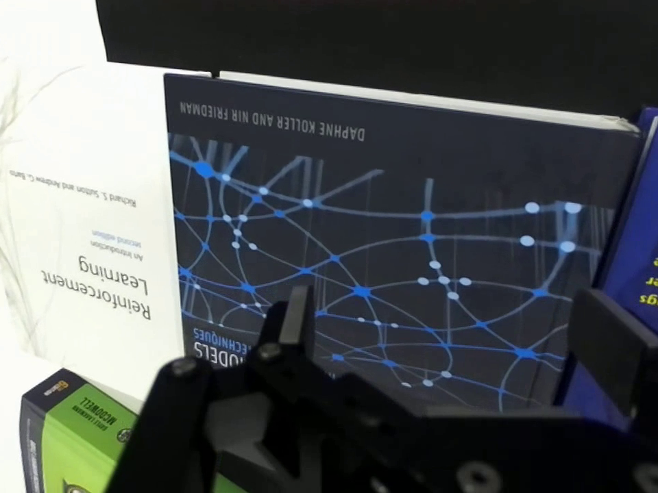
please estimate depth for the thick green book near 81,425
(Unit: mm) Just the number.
427
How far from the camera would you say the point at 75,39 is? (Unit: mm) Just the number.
318
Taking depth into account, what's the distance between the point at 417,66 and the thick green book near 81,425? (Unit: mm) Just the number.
412
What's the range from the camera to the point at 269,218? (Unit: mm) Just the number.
244
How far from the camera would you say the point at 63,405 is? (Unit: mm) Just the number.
438
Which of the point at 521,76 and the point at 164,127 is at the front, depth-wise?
point at 521,76
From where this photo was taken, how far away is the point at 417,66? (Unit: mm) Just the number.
231
